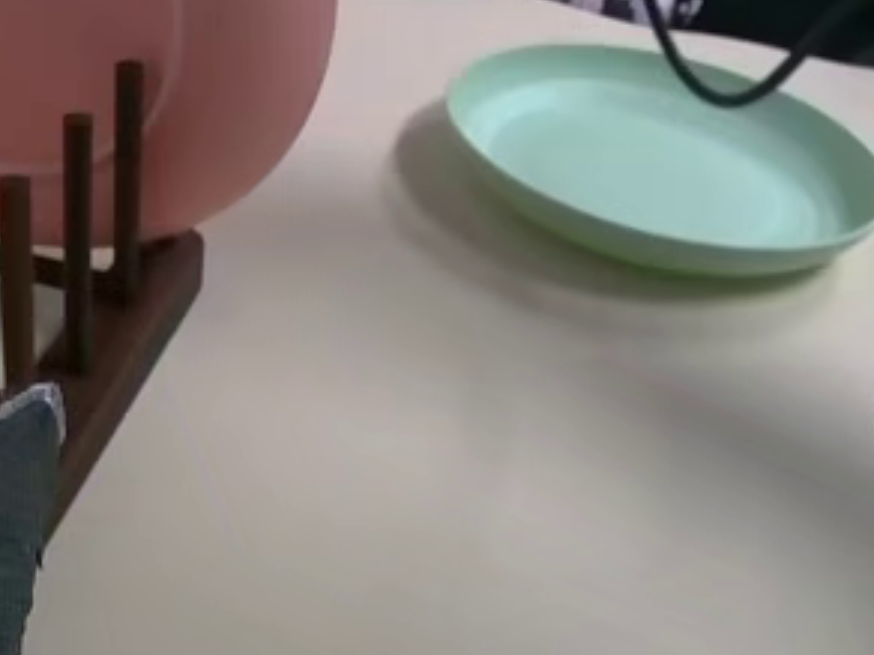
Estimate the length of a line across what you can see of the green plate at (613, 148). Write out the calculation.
True span ~ 18.7 cm
Opposite edges: (451, 97), (868, 229)
Apparent span = sqrt((868 - 451)**2 + (229 - 97)**2) = 437 px
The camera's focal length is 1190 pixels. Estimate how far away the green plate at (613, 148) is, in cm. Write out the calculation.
Distance from the camera = focal length * true span / apparent span = 1190 * 18.7 / 437 = 50.9 cm
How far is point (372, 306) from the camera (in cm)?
41.6
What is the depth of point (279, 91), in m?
0.338
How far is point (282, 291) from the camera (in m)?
0.418
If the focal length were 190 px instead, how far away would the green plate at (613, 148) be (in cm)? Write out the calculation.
Distance from the camera = focal length * true span / apparent span = 190 * 18.7 / 437 = 8.1 cm
